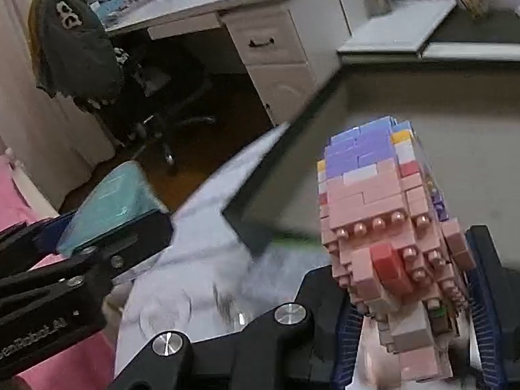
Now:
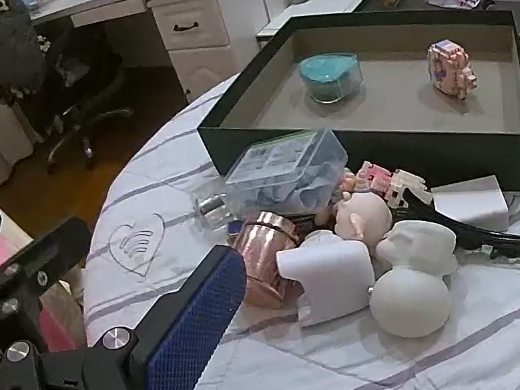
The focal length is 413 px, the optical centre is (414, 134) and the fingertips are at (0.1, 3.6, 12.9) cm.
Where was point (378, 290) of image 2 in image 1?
out of view
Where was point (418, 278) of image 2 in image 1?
out of view
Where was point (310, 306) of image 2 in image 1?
out of view
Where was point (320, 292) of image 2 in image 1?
out of view
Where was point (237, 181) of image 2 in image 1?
[251, 292]
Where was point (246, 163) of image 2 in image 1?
[264, 271]
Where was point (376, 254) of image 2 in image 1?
out of view
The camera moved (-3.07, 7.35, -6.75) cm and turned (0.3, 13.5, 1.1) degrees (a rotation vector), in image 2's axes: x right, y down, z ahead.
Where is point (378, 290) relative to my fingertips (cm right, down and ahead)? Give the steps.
Match in image 1: out of view, so can't triangulate
Depth ≈ 22.3 cm
Right of the camera ≈ -2.0 cm
Down from the camera ≈ 8.9 cm
Offset = (right, down, depth) - fingertips = (-2.0, 8.9, 22.3) - (0.1, 3.6, 12.9) = (-2.1, 5.3, 9.4) cm
Between the fingers? no
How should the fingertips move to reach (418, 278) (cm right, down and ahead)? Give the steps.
Match in image 1: out of view, so can't triangulate
Depth ≈ 22.4 cm
Right of the camera ≈ 0.2 cm
Down from the camera ≈ 8.1 cm
Offset = (right, down, depth) - fingertips = (0.2, 8.1, 22.4) - (0.1, 3.6, 12.9) = (0.1, 4.5, 9.5) cm
Between the fingers? no
